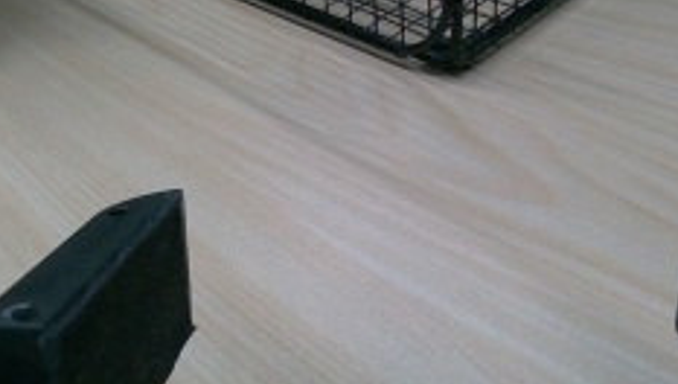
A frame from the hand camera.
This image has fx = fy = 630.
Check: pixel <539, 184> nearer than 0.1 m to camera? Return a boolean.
False
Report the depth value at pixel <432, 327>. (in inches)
I'd estimate 6.1 in.
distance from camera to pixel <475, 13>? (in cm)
Somewhere near 24.2 cm.
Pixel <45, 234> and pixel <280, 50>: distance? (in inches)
Just about 4.5 in.
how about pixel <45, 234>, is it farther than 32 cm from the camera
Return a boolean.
False
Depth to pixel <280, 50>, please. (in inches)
10.2 in or so.
